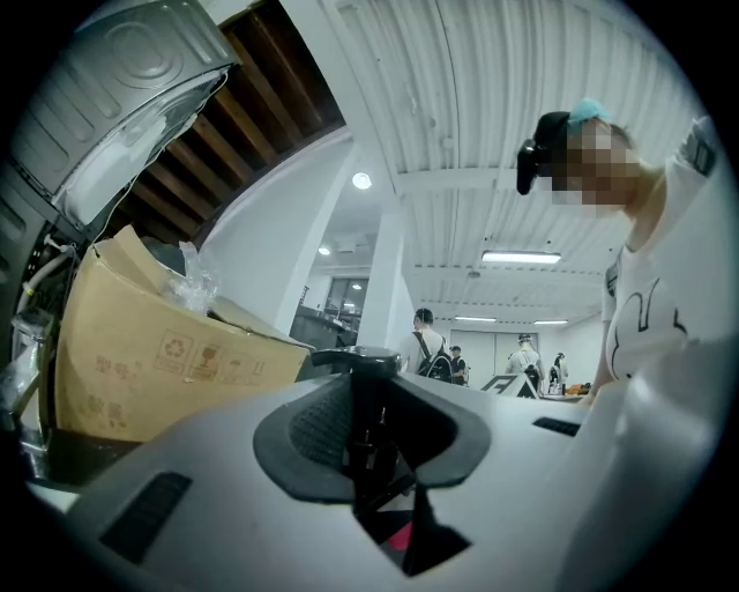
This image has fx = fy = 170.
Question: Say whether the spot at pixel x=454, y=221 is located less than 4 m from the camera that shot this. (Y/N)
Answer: Y

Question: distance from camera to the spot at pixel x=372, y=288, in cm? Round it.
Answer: 155 cm

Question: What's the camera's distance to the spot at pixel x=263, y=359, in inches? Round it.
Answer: 14 in

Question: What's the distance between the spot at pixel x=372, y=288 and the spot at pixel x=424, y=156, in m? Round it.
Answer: 1.40 m

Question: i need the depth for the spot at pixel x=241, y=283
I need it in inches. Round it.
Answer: 33 in

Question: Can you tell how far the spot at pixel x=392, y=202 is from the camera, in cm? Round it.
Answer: 175 cm

